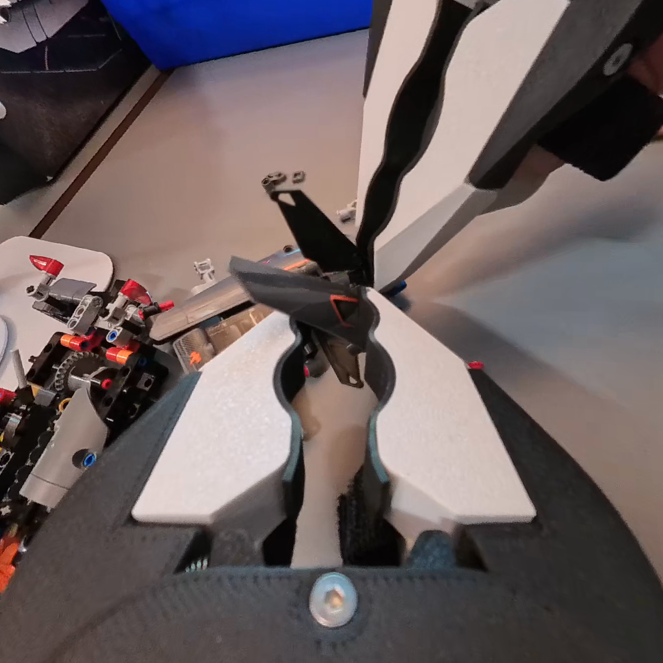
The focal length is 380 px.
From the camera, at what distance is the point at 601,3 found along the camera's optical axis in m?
0.07

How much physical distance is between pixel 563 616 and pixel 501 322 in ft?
0.47

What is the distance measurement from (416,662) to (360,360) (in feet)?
0.49

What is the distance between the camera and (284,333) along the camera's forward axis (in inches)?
4.26

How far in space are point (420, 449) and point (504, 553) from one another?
0.02 meters

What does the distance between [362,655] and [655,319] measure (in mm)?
174

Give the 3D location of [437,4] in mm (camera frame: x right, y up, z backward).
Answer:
(30, 91, -107)

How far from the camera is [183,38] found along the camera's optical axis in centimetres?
37.9

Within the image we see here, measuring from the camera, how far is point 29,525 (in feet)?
0.57

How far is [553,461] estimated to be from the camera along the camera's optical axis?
0.07 m

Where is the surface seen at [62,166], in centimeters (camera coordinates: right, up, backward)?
(-26.4, 16.2, -38.4)

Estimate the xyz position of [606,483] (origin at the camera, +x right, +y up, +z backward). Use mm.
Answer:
(98, -54, -134)

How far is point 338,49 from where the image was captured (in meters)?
0.33

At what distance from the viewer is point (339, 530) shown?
15.5 centimetres

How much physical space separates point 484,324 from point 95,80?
455mm

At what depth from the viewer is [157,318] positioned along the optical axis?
176 millimetres

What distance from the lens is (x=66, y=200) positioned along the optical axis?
1.172ft

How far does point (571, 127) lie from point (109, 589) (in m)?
0.14
